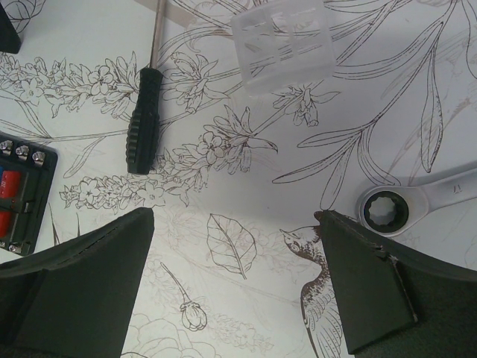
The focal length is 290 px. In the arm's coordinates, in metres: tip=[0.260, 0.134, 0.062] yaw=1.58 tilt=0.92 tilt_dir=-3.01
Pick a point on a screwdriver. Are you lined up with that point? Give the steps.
Screwdriver: pixel (143, 130)
Spot straight below the gripper: (245, 209)
Error right in the image ≈ -0.068 m
Error up in the image ≈ 0.054 m
Image right, in the arm's axes = (cos(yaw), sin(yaw)) = (cos(1.58), sin(1.58)) = (-0.009, 1.000)
Image up, in the arm's axes = (-sin(yaw), cos(yaw)) = (-1.000, -0.009)
Move = error right * image right + error up * image up = -0.068 * (-0.009, 1.000) + 0.054 * (-1.000, -0.009) = (-0.053, -0.068) m
Goal = tip + move = (0.260, 0.134) + (-0.053, -0.068) = (0.207, 0.066) m
Length of the move = sqrt((-0.053)^2 + (-0.068)^2) = 0.086 m
Lined up (within 0.02 m)? 0.086 >= 0.02, so no
